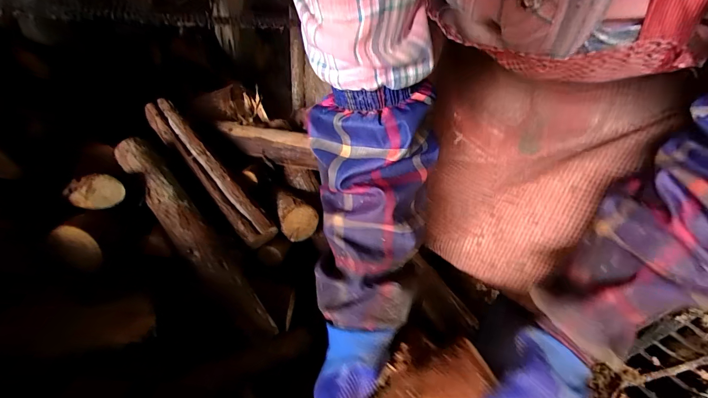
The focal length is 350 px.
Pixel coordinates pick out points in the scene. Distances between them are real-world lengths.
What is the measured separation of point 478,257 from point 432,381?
0.205m

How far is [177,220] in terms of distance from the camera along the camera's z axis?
73.3 centimetres

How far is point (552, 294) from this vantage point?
296mm

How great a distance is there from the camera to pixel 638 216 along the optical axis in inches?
11.04

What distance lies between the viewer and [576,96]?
0.425 metres

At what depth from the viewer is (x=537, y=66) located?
236mm

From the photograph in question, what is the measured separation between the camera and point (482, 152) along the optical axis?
0.474 metres

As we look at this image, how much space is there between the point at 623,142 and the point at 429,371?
1.060 feet

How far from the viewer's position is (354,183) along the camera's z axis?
304mm

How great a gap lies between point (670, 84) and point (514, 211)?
0.202 metres

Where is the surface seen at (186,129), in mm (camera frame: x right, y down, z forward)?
(-430, -179, 888)

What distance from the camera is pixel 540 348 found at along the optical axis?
28.6cm

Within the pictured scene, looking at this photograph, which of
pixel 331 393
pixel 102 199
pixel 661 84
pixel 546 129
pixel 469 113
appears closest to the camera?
pixel 331 393

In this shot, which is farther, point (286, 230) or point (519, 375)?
point (286, 230)

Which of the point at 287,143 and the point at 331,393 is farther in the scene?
the point at 287,143

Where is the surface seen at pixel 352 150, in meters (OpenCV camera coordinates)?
(-0.002, -0.043, 0.309)

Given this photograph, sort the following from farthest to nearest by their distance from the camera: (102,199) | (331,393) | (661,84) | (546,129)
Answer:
(102,199)
(546,129)
(661,84)
(331,393)

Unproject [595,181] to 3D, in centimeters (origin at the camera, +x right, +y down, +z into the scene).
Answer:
(27.4, -2.0, 39.2)

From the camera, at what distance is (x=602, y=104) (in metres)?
0.405

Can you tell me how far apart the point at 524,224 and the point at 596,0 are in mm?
305

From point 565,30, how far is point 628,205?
179 millimetres

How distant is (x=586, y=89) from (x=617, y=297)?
276 millimetres
